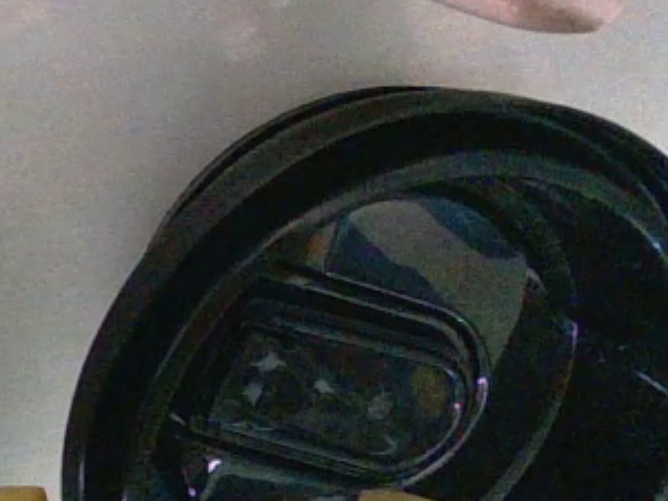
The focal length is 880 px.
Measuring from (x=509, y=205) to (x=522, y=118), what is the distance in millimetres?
25

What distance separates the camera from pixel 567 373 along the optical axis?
0.468ft

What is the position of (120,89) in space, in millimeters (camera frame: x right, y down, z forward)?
(-37, -28, 148)

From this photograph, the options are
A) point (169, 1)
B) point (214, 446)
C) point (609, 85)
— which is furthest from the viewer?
point (609, 85)

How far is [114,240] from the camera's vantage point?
0.506 feet

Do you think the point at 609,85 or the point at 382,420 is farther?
the point at 609,85

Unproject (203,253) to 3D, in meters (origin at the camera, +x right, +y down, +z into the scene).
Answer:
(-0.014, 0.000, 0.092)

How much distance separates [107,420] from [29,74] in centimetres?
7.7

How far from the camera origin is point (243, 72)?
0.15 m

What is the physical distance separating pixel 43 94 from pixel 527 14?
10.4 centimetres

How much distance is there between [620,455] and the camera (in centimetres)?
13.4

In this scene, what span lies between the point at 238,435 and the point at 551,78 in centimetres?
9.1

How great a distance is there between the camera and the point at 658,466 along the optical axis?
131 mm

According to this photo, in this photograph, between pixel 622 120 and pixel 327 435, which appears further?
pixel 622 120

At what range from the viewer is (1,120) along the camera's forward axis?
0.14m

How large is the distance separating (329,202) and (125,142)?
6.7 cm

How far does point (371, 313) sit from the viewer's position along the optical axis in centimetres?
11.8

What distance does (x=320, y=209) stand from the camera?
0.10 meters

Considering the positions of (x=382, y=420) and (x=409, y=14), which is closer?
(x=382, y=420)

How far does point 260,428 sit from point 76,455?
0.096 ft

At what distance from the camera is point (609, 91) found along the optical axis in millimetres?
168

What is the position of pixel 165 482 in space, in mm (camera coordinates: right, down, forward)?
(-22, 30, 113)

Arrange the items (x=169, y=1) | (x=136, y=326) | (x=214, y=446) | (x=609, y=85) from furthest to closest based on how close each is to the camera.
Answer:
(x=609, y=85)
(x=169, y=1)
(x=214, y=446)
(x=136, y=326)
